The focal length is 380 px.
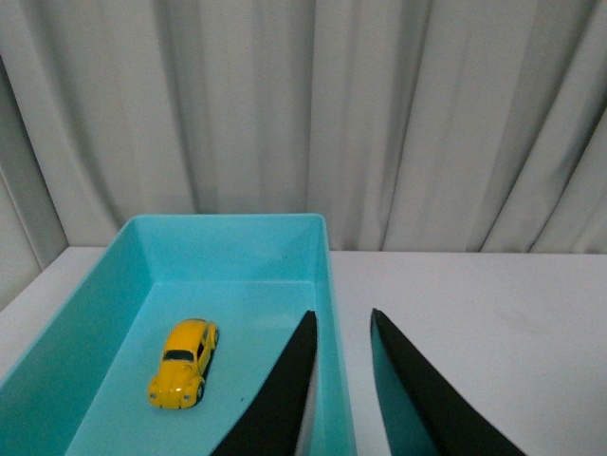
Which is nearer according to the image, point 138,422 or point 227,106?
point 138,422

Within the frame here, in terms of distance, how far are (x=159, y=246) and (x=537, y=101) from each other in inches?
20.33

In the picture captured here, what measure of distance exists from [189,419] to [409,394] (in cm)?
32.9

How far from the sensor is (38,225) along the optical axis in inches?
21.05

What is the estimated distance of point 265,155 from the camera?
0.503 metres

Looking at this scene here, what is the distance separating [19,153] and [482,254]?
0.677 meters

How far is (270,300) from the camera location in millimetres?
486

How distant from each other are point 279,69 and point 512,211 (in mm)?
385

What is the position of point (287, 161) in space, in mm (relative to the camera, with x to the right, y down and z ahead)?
(-21, -98, 512)

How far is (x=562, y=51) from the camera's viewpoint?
444 millimetres

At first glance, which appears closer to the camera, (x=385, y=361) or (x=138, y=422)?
(x=385, y=361)

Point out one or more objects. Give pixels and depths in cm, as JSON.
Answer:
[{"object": "glossy yellow beetle toy", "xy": [185, 363], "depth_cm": 36.2}]

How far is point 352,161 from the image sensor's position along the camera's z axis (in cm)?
50.8

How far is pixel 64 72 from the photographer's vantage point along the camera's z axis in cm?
45.6

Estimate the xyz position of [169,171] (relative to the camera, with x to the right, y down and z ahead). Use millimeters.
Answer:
(-182, -84, 513)

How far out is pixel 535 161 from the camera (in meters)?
0.500

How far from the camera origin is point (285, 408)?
0.227 ft

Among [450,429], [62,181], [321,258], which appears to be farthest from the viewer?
[62,181]
